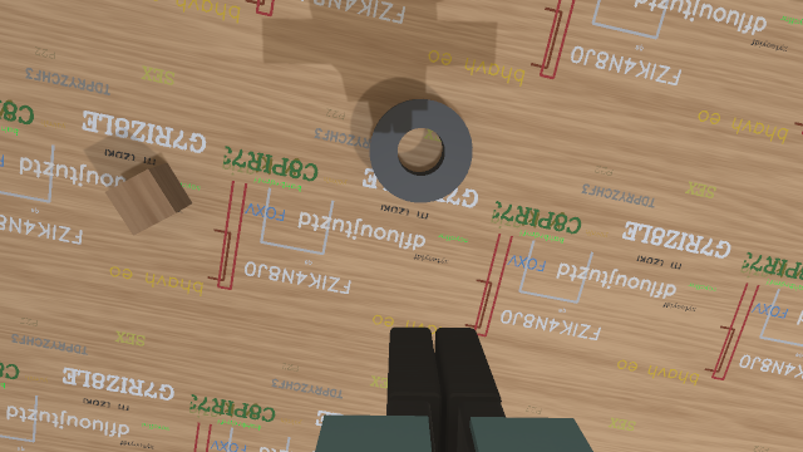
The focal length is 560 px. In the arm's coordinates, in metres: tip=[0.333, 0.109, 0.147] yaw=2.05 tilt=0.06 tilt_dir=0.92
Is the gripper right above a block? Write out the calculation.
Block: pixel (148, 197)
Going straight down, the gripper lands at: (402, 198)
Error right in the image ~ -0.165 m
Error up in the image ~ 0.000 m
Image right, in the arm's axes = (cos(yaw), sin(yaw)) = (cos(2.05), sin(2.05)) = (-0.461, 0.887)
Image up, in the arm's axes = (-sin(yaw), cos(yaw)) = (-0.887, -0.461)
Move = error right * image right + error up * image up = -0.165 * (-0.461, 0.887) + 0.000 * (-0.887, -0.461) = (0.076, -0.146) m
Target = tip + move = (0.333, 0.109) + (0.076, -0.146) = (0.409, -0.037) m
Length of the move = sqrt(0.076**2 + (-0.146)**2) = 0.165 m
Lined up (within 0.02 m)? 0.165 >= 0.02, so no
